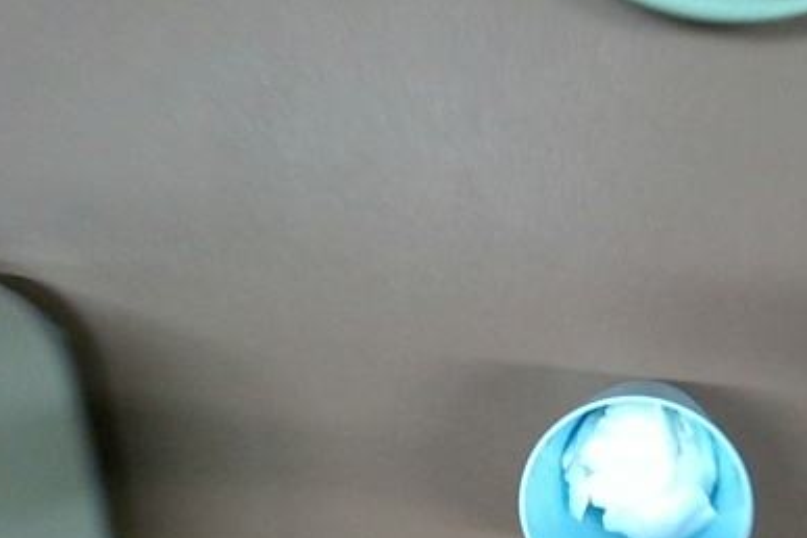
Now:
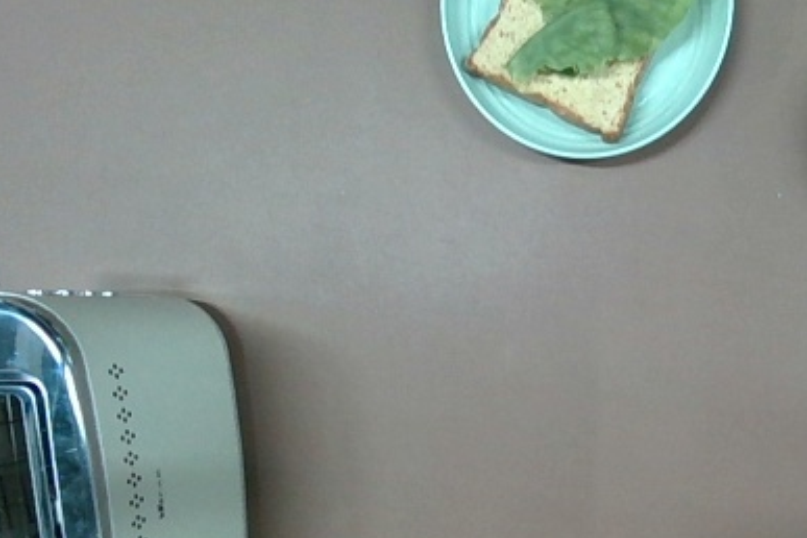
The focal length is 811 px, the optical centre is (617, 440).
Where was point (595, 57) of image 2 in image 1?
out of view
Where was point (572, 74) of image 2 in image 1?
out of view
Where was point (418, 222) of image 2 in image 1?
[404, 137]
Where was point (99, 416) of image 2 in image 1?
out of view
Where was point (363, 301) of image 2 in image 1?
[307, 281]
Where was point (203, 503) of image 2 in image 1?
out of view
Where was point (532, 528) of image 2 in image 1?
out of view
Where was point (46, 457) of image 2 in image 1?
out of view
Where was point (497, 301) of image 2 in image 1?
[548, 288]
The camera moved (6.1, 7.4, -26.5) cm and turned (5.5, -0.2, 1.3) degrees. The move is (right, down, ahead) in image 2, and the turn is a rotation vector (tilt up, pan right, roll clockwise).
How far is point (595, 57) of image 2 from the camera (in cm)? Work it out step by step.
Match in image 1: out of view, so can't triangulate
Estimated depth ≈ 53.6 cm
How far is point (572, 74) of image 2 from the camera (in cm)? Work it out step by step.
Match in image 1: out of view, so can't triangulate
Estimated depth ≈ 54.6 cm
